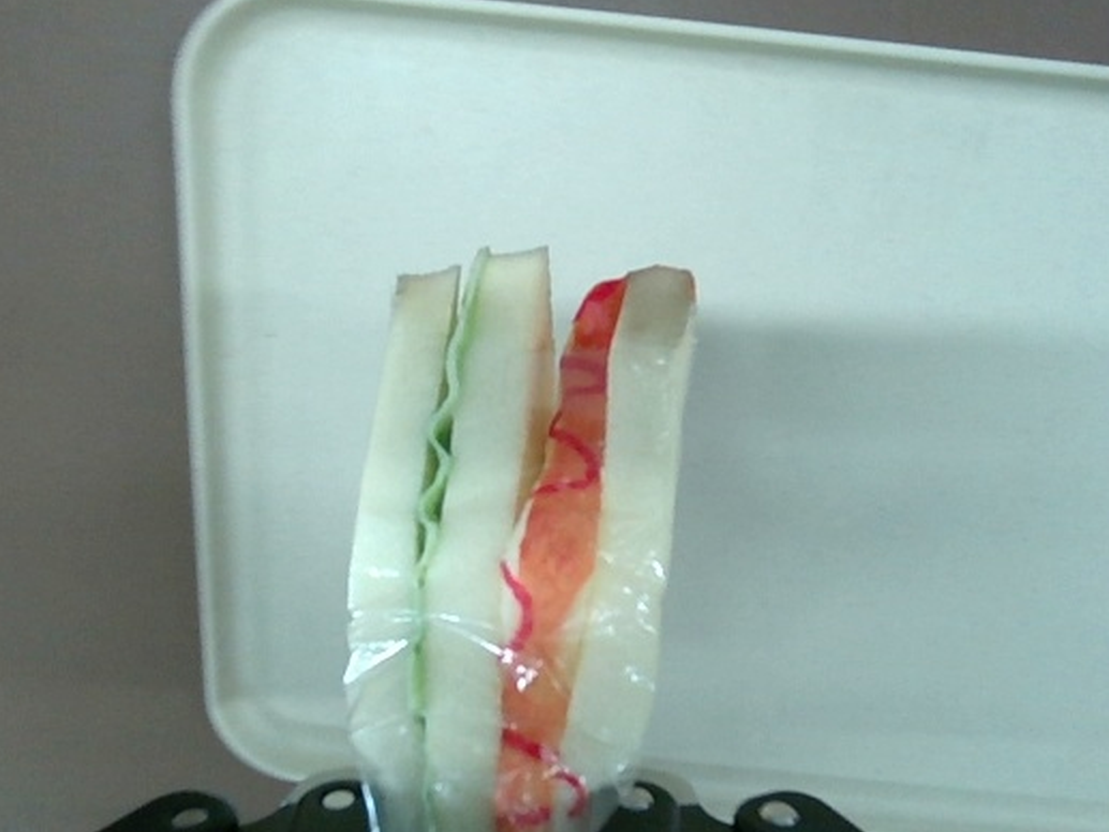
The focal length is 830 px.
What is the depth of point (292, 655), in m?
0.305
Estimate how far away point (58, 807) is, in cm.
33.5
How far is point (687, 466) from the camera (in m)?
0.277
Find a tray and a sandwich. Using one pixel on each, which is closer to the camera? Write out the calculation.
Tray: at (953, 367), depth ≈ 26.3 cm
Sandwich: at (522, 584), depth ≈ 11.0 cm
Compare the depths: 11.0 < 26.3
Closer to the camera: sandwich
